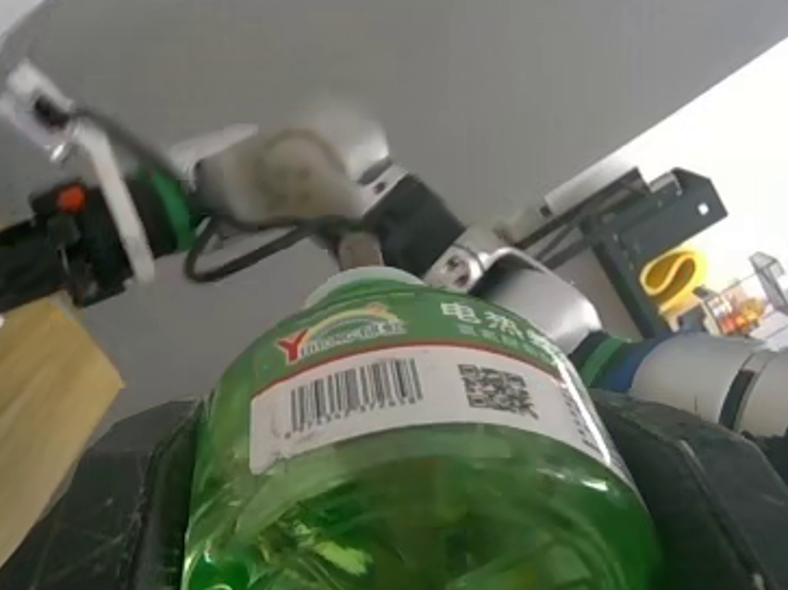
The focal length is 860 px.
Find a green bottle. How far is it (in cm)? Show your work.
Location: (422, 560)
Endpoints: (194, 494), (654, 546)
Size in pixels = sqrt((654 - 194)^2 + (546 - 494)^2) = 463 px
Physical size ≈ 3.9 cm
Distance from the camera = focal length * physical size / size in pixels = 860 * 3.9 / 463 = 7.2 cm
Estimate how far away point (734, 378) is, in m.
0.362
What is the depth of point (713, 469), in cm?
7.2
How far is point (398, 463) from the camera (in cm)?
6.6
